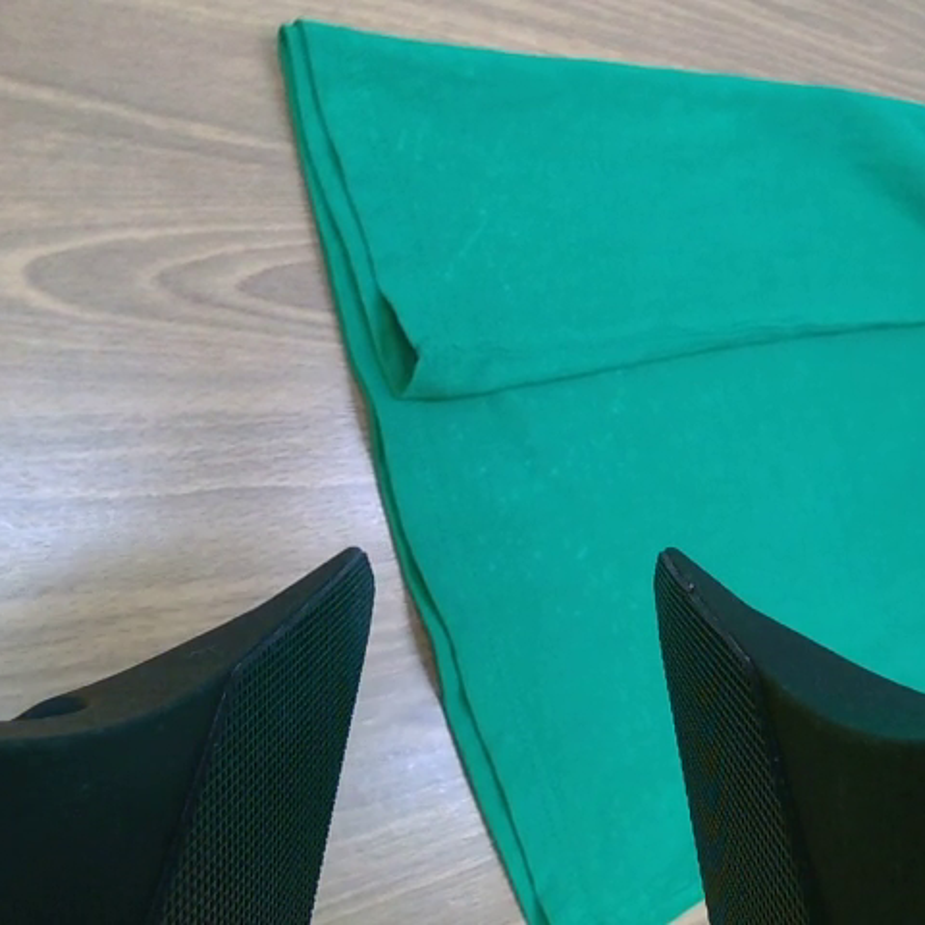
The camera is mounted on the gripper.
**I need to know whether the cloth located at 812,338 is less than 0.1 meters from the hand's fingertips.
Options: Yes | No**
No

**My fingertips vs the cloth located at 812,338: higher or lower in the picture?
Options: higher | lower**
lower

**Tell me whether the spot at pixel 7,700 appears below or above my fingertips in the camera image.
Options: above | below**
below

